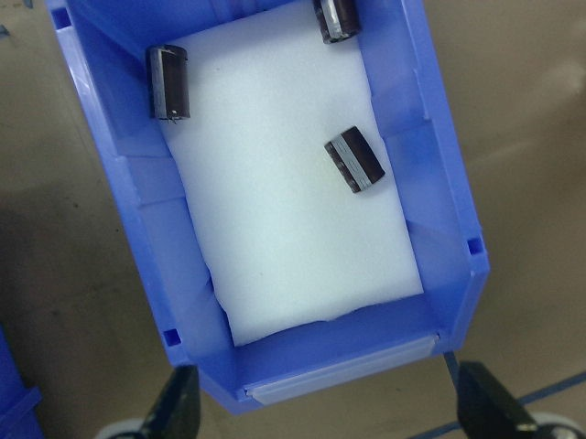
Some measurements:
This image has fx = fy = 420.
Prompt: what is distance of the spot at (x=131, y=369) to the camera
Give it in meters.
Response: 0.397

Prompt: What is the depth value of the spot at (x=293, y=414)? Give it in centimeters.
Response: 40.8

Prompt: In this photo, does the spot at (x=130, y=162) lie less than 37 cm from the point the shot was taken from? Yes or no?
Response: Yes.

